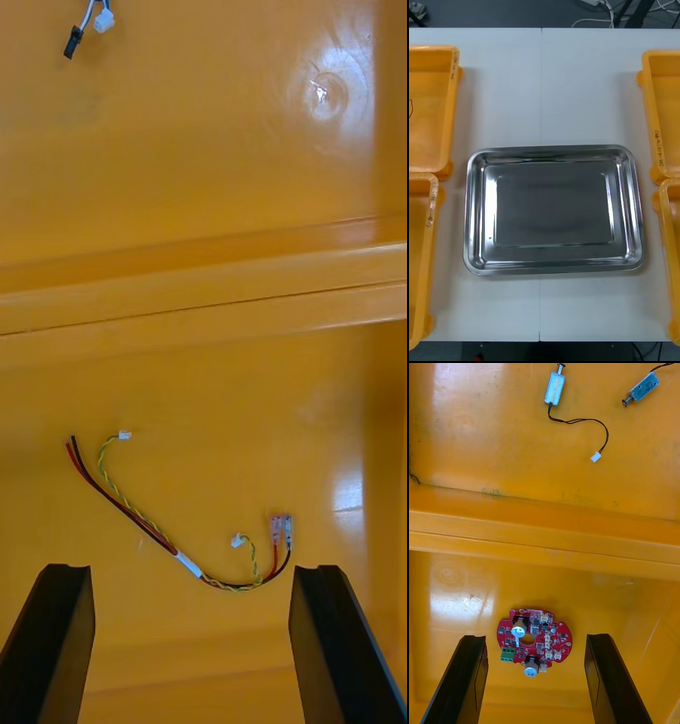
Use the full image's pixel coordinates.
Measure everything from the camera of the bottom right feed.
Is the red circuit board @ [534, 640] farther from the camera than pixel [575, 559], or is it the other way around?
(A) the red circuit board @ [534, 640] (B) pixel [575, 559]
A
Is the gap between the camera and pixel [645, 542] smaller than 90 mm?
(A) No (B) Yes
A
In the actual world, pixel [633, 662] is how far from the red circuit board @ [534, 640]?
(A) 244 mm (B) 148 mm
B
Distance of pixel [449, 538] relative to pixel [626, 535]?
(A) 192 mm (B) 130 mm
B
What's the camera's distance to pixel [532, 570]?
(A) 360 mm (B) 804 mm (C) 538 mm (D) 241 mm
D
